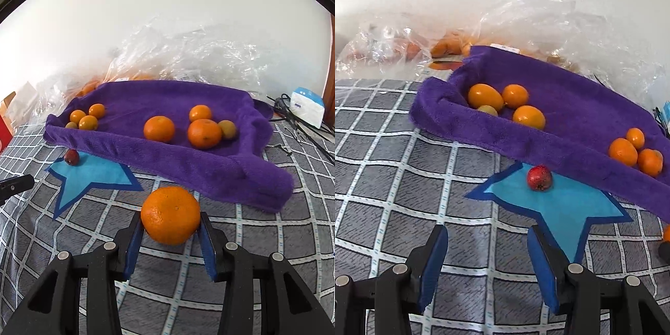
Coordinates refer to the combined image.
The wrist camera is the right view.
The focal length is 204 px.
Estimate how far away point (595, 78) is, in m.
0.311
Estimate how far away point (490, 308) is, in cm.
11.0
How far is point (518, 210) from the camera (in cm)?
16.5
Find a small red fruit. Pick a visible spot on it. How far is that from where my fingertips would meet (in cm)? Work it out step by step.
Where the fingertips would meet: at (487, 231), depth ≈ 13.1 cm
Small red fruit: at (539, 177), depth ≈ 16.8 cm
Forward = object depth - fingertip depth = 16.8 - 13.1 = 3.7 cm
Right of the fingertips ≈ 4.4 cm
Down from the fingertips ≈ -3.5 cm
Total distance = sqrt(forward^2 + right^2 + down^2) = sqrt(3.7^2 + 4.4^2 + (-3.5)^2) = 6.7 cm
